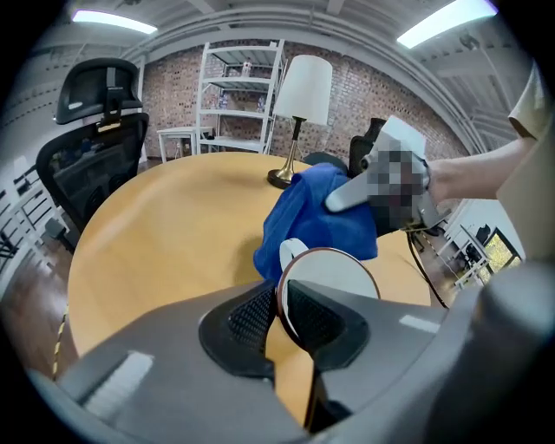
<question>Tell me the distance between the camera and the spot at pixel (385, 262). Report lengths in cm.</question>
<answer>23.5</answer>
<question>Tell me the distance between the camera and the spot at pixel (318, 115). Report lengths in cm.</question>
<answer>27.2</answer>
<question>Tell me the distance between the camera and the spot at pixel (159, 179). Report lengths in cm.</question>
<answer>32.8</answer>
